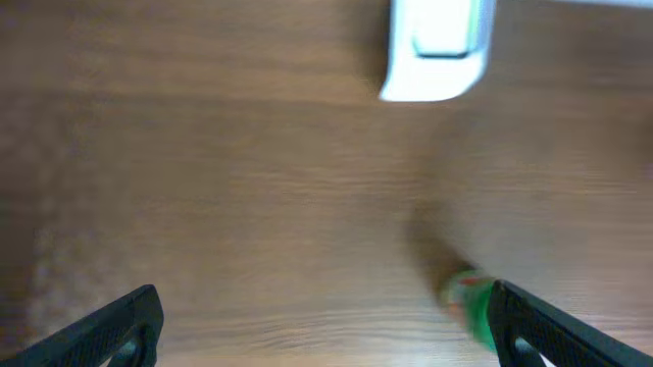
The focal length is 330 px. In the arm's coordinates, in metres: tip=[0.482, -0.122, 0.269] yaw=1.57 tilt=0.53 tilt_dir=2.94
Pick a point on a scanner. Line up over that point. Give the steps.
Scanner: pixel (438, 49)
Where the gripper would land: (297, 230)
Error right in the image: about 0.132 m
Error up in the image: about 0.180 m
Image right, in the arm's axes = (cos(yaw), sin(yaw)) = (cos(1.57), sin(1.57)) = (0.001, 1.000)
Image up, in the arm's axes = (-sin(yaw), cos(yaw)) = (-1.000, 0.001)
Move = error right * image right + error up * image up = 0.132 * (0.001, 1.000) + 0.180 * (-1.000, 0.001) = (-0.180, 0.132) m
New position = tip + move = (0.482, -0.122) + (-0.180, 0.132) = (0.302, 0.010) m
Length of the move = sqrt((-0.180)^2 + 0.132^2) = 0.223 m
Already lined up (within 0.02 m)? 0.223 >= 0.02, so no
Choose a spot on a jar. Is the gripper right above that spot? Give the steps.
Jar: pixel (466, 299)
Where the gripper would land: (297, 230)
Error right in the image: about 0.168 m
Error up in the image: about -0.065 m
Image right, in the arm's axes = (cos(yaw), sin(yaw)) = (cos(1.57), sin(1.57)) = (0.001, 1.000)
Image up, in the arm's axes = (-sin(yaw), cos(yaw)) = (-1.000, 0.001)
Move = error right * image right + error up * image up = 0.168 * (0.001, 1.000) + (-0.065) * (-1.000, 0.001) = (0.065, 0.168) m
New position = tip + move = (0.482, -0.122) + (0.065, 0.168) = (0.547, 0.046) m
Length of the move = sqrt(0.065^2 + 0.168^2) = 0.180 m
Lined up (within 0.02 m)? 0.180 >= 0.02, so no
